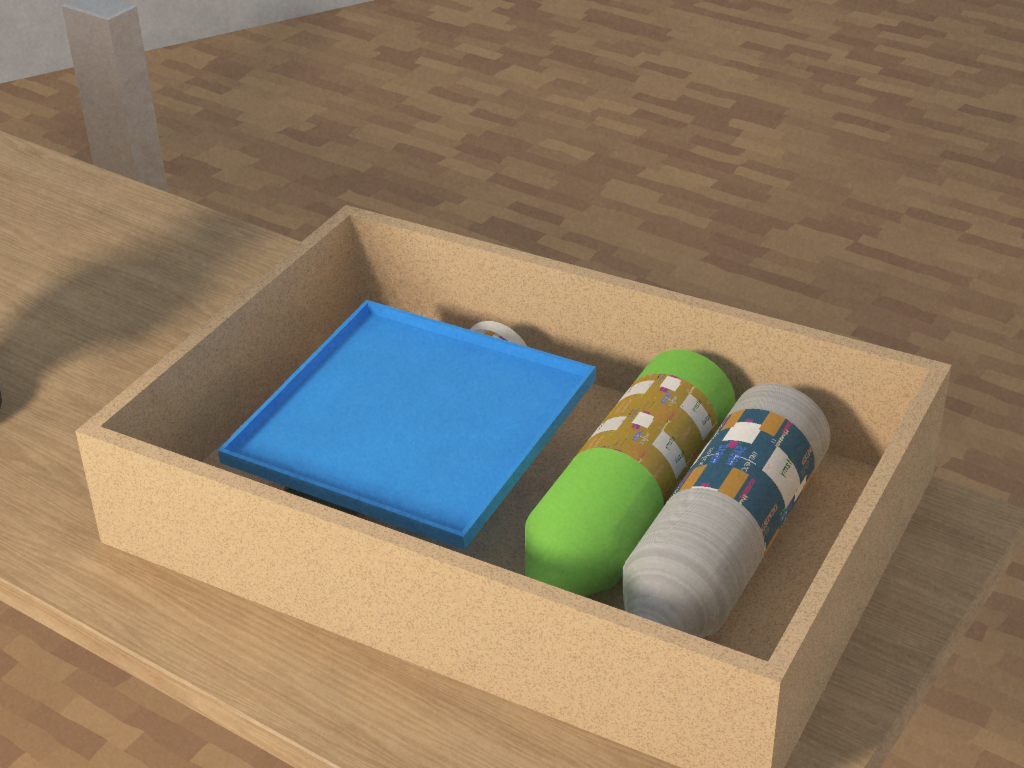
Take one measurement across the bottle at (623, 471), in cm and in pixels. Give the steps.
True size ~ 8.1 cm
Endpoints: (584, 446), (667, 500)
Size in pixels = sqrt((667 - 584)**2 + (500 - 446)**2) = 99 px
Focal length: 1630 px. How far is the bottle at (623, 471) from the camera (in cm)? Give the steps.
Distance = focal length * true size / size in pixels = 1630 * 8.1 / 99 = 133.4 cm
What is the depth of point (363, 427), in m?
1.382
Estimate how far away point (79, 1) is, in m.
3.205
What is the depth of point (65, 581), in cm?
134.3
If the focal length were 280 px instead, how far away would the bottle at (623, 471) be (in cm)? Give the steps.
Distance = focal length * true size / size in pixels = 280 * 8.1 / 99 = 22.9 cm
